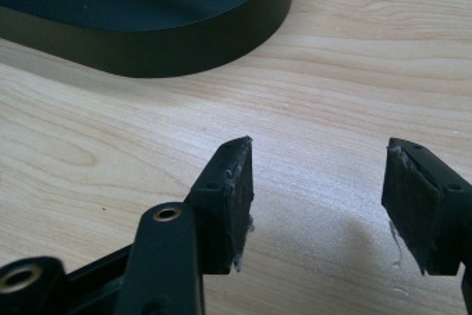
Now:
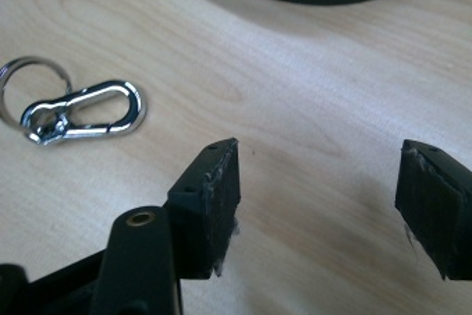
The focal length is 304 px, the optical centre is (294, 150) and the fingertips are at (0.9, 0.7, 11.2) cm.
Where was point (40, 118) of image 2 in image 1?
out of view
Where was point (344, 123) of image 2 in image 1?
[194, 167]
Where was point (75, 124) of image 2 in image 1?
out of view
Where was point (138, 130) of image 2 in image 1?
out of view
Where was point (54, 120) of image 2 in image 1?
out of view
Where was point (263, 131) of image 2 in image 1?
[115, 187]
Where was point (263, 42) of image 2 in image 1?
[120, 111]
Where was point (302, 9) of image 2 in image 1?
[157, 81]
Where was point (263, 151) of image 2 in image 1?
[114, 205]
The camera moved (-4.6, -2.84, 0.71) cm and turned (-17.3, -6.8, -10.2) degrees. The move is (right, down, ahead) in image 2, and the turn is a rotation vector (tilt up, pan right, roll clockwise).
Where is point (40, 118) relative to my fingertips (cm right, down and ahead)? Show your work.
Match in image 1: out of view, so can't triangulate
Depth: about 12.4 cm
Right of the camera = (x - centre x) * depth / focal length = (40 - 294) * 12.4 / 304 = -10.4 cm
Down from the camera = (y - centre y) * depth / focal length = (118 - 150) * 12.4 / 304 = -1.3 cm
Offset = (right, down, depth) - fingertips = (-10.4, -1.3, 12.4) - (0.9, 0.7, 11.2) = (-11.3, -2.0, 1.2) cm
Is that point where the fingertips would close? no
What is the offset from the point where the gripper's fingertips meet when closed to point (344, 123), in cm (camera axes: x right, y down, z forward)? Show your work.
Match in image 1: (194, 167)
Lens distortion: small
Corrected for the turn = (194, 167) rotated by (17.3, 6.8, 10.2) degrees = (237, 60)
Shift in x = 237 - 344 = -107 px
Pixels from centre = 237 - 294 = -57 px
Depth = (focal length * move right - pixels from centre * move ahead) / shift = (304 * (-4.6) - (-57) * 0.71) / (-107) = (-1398.4 - (-40.47)) / (-107) = -1357.93 / (-107) = 12.7 cm
Right of the camera = (x - centre x) * depth / focal length = (344 - 294) * 12.7 / 304 = 2.1 cm
Down from the camera = (y - centre y) * depth / focal length = (123 - 150) * 12.7 / 304 = -1.1 cm
Offset = (right, down, depth) - fingertips = (2.1, -1.1, 12.7) - (0.9, 0.7, 11.2) = (1.2, -1.8, 1.5) cm
Is that point where the fingertips would close? no
